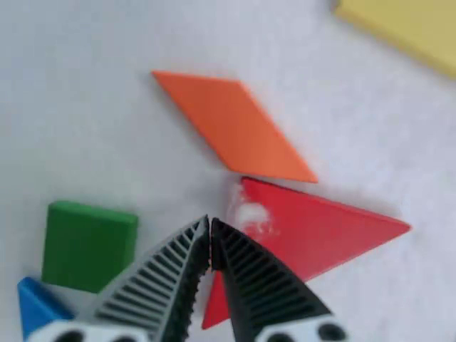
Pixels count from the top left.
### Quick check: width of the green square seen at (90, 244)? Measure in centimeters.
About 3.6 cm

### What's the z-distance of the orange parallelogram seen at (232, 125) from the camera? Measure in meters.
About 0.125 m

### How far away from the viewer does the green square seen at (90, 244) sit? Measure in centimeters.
About 13.3 cm

